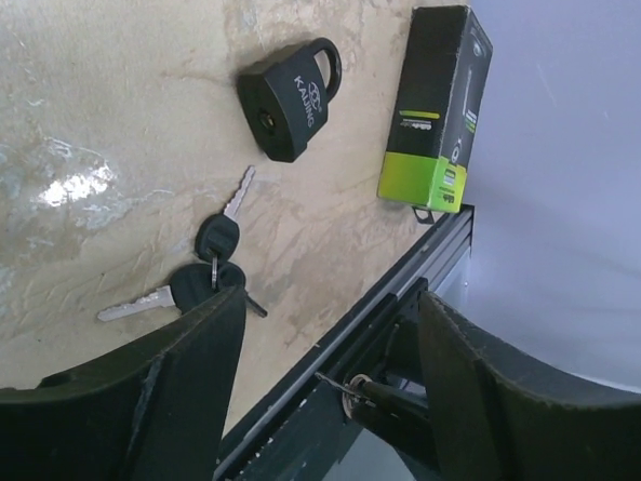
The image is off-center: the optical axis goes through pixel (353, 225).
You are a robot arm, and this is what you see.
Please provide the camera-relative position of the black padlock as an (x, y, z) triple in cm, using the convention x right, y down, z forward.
[-3.8, -7.2, 23.3]
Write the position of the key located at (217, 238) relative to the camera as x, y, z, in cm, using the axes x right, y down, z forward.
[-7.7, 0.8, 24.2]
